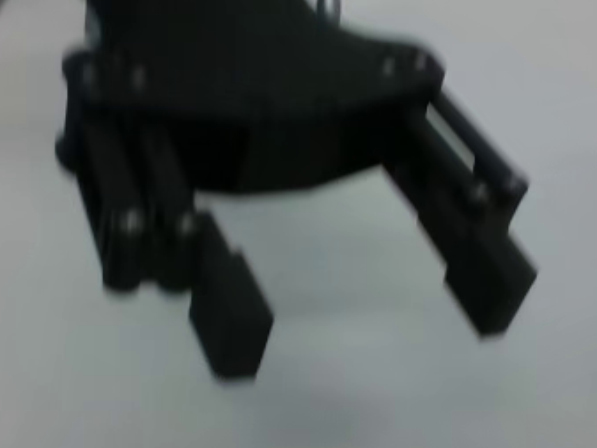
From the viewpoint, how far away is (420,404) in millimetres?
339

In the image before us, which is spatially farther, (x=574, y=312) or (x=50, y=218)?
(x=50, y=218)

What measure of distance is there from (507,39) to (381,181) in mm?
163

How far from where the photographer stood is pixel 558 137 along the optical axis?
1.588 feet

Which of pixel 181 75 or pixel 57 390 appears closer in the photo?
pixel 181 75

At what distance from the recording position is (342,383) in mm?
349

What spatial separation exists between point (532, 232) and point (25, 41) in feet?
1.020

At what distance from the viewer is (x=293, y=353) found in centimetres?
36.2

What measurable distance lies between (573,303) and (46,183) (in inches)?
8.87

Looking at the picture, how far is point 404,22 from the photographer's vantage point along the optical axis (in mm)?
598

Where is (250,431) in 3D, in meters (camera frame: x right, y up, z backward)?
(-0.015, -0.064, -0.331)

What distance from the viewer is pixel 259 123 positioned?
0.218 m

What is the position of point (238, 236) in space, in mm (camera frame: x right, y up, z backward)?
(-24, -5, -424)

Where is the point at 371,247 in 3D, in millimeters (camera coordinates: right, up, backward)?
(28, -9, -415)

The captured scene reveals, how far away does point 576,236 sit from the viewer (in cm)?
41.8

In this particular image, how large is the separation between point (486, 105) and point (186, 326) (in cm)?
21.0

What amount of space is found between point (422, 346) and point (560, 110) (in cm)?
18.9

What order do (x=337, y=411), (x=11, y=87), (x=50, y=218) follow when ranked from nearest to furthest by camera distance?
1. (x=337, y=411)
2. (x=50, y=218)
3. (x=11, y=87)

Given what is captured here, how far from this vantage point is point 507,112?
50.5cm

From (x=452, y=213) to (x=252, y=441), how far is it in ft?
0.422

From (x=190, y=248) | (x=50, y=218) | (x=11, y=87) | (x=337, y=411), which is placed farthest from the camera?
(x=11, y=87)

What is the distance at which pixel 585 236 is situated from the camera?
1.369ft
